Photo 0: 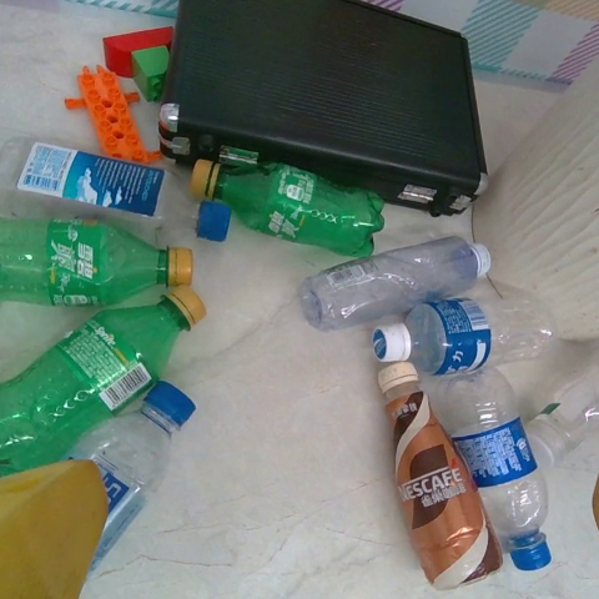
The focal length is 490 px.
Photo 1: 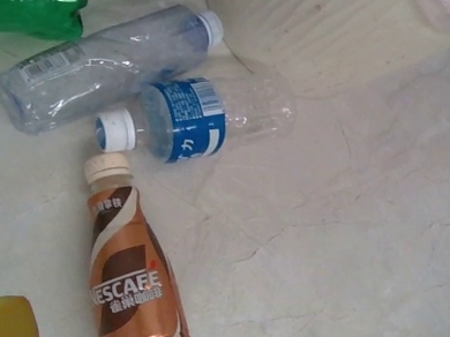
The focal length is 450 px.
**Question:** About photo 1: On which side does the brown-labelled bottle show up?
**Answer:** Left

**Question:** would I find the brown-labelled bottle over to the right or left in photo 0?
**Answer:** Right

